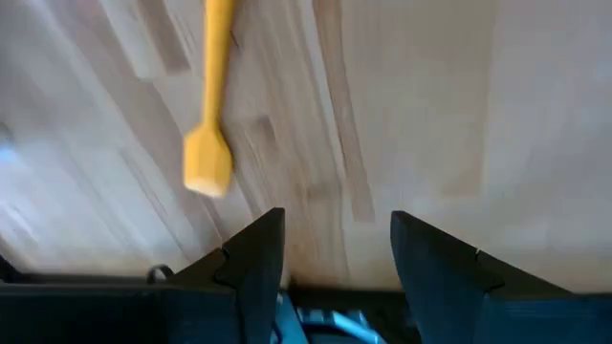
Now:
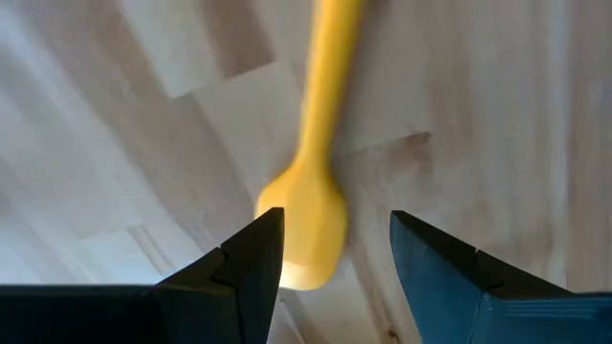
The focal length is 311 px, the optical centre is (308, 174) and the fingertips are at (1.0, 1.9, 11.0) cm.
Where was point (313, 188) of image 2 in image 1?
[209, 136]
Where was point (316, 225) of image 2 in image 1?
[212, 157]
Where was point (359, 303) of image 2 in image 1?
[246, 209]
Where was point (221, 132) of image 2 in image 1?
[165, 101]
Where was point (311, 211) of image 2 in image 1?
[208, 149]
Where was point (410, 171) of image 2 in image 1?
[262, 136]
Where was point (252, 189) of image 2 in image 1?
[182, 132]
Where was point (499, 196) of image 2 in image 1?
[310, 158]
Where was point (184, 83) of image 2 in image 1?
[146, 73]
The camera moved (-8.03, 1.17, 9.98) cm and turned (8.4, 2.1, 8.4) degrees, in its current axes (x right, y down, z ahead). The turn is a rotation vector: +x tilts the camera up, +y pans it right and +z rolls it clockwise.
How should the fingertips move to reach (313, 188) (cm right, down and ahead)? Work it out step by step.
In image 1: (209, 136)
Lens distortion: small
Without the rotation = (209, 136) rotated by (-8.4, -2.1, -8.4) degrees = (196, 197)
Disparity in x = 196 − 313 = -117 px
Pixels from centre = 196 − 308 = -112 px
Depth = (focal length × move right − pixels from centre × move ahead) / disparity = (311 × (-8.03) − (-112) × 9.98) / (-117) = (-2497.33 − (-1117.76)) / (-117) = -1379.57 / (-117) = 11.8 cm
Right of the camera = (x − centre x) × depth / focal length = (313 − 308) × 11.8 / 311 = 0.2 cm
Down from the camera = (y − centre y) × depth / focal length = (188 − 174) × 11.8 / 311 = 0.5 cm
From the fingertips = (right, down, depth) − fingertips = (0.2, 0.5, 11.8) − (1.0, 1.9, 11.0) = (-0.8, -1.4, 0.8) cm
Between the fingers? maybe
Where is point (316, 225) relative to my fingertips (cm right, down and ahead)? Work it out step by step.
In image 1: (212, 157)
Lens distortion: small
Without the rotation = (212, 157) rotated by (-8.4, -2.1, -8.4) degrees = (201, 218)
Disparity in x = 201 − 316 = -115 px
Pixels from centre = 201 − 308 = -107 px
Depth = (focal length × move right − pixels from centre × move ahead) / disparity = (311 × (-8.03) − (-107) × 9.98) / (-115) = (-2497.33 − (-1067.86)) / (-115) = -1429.47 / (-115) = 12.4 cm
Right of the camera = (x − centre x) × depth / focal length = (316 − 308) × 12.4 / 311 = 0.3 cm
Down from the camera = (y − centre y) × depth / focal length = (225 − 174) × 12.4 / 311 = 2.0 cm
From the fingertips = (right, down, depth) − fingertips = (0.3, 2.0, 12.4) − (1.0, 1.9, 11.0) = (-0.7, 0.1, 1.4) cm
Between the fingers? maybe
